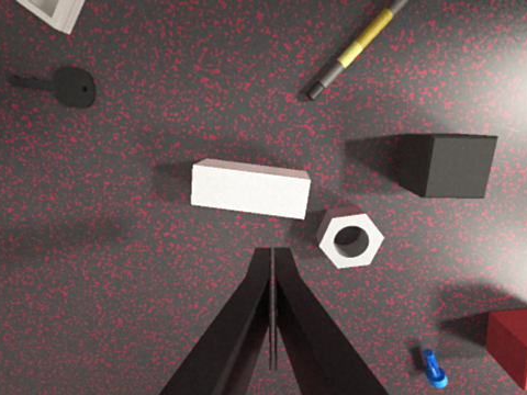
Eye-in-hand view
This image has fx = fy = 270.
quick check: the key left or right of the tool tip
Answer: Left, judging by the image.
which way in the cam pic up or down so the jaws face the key
Answer: Up.
How far does the key lie from the point of view of this shot?
Answer: Estimated at 18.3 centimeters.
